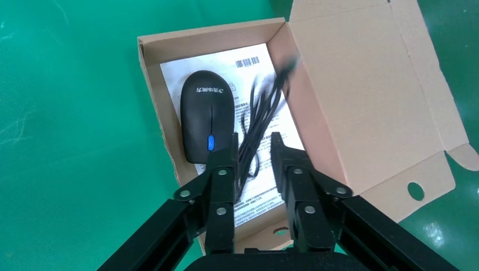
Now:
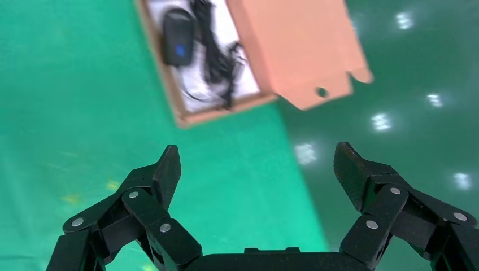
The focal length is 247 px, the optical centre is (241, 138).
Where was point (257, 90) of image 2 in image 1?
hidden
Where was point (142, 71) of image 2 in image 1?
[150, 178]
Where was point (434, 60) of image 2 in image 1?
out of view
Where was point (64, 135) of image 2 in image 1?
out of view
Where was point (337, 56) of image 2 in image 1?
[432, 132]
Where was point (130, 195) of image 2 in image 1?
on the gripper
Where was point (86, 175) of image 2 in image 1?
out of view
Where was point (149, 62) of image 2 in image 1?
[161, 161]
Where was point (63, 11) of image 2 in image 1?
[28, 94]
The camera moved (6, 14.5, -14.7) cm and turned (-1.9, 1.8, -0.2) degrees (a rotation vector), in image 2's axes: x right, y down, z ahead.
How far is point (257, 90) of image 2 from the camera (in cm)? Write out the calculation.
Match in image 1: hidden, so can't triangulate
Estimated depth ≈ 47.8 cm
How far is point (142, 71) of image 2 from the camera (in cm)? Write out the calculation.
Match in image 1: (150, 178)
Lens distortion: small
Without the rotation = (150, 178) rotated by (1.9, -1.8, 0.2) degrees = (141, 170)
Disparity in y = 170 − 71 = 99 px
Pixels from centre = 170 − 138 = 32 px
Depth = (focal length × move down − pixels from centre × move ahead) ÷ disparity = (247 × 14.5 − 32 × (-14.7)) ÷ 99 = (3581.5 − (-470.4)) ÷ 99 = 4051.9 ÷ 99 = 40.9 cm
